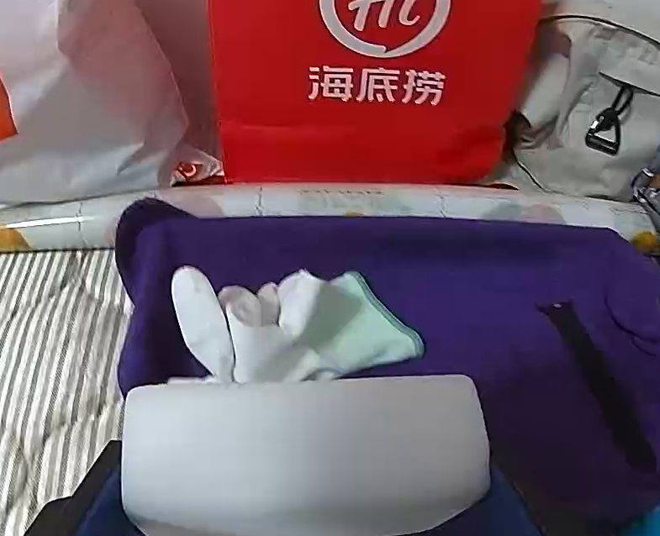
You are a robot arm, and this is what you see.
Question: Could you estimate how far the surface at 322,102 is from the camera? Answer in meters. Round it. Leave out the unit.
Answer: 0.36

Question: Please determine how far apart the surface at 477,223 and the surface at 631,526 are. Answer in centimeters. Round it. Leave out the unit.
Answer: 22

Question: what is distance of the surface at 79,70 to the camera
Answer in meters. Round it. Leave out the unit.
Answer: 0.26

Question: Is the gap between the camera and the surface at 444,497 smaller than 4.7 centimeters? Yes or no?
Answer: no

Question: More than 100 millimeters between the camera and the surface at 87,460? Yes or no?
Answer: yes

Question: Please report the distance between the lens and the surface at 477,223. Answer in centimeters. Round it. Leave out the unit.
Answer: 34

